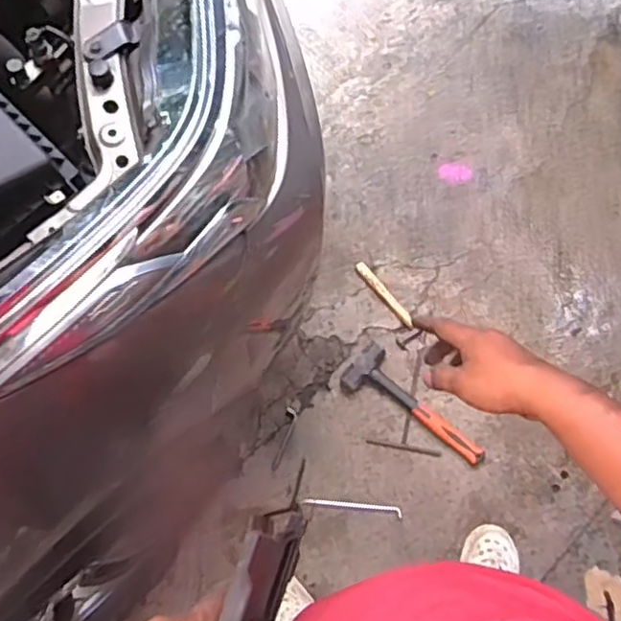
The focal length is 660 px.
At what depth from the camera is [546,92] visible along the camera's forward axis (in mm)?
1815

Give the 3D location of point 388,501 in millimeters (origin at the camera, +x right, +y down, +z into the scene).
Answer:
(184, 450, 1543)

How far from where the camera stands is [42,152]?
72.3 centimetres

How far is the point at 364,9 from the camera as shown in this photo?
2.070 metres

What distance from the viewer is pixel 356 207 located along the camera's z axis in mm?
1752

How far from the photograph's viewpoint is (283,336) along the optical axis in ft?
4.552

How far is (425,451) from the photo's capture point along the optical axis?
156.5cm

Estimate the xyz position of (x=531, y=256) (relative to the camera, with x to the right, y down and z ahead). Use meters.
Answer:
(0.563, -0.138, 1.676)

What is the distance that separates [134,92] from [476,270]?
3.761 ft

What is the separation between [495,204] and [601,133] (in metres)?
0.357

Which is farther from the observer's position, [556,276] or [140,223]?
[556,276]

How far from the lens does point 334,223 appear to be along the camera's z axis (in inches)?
67.97

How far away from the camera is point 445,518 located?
1.523 m

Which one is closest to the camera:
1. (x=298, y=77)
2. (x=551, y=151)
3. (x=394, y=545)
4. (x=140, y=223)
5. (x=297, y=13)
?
(x=140, y=223)

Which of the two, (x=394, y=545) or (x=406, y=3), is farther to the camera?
(x=406, y=3)

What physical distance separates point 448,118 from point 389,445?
899mm

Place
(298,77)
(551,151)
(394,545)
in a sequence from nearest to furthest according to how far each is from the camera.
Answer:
1. (298,77)
2. (394,545)
3. (551,151)

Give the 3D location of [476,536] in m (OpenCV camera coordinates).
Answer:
(0.378, 0.513, 1.483)

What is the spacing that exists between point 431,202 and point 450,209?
0.053 m

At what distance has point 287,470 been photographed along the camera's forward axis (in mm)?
1551

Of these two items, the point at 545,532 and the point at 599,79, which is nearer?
the point at 545,532

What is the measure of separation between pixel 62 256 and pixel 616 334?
142.0cm

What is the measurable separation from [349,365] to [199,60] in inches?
38.73
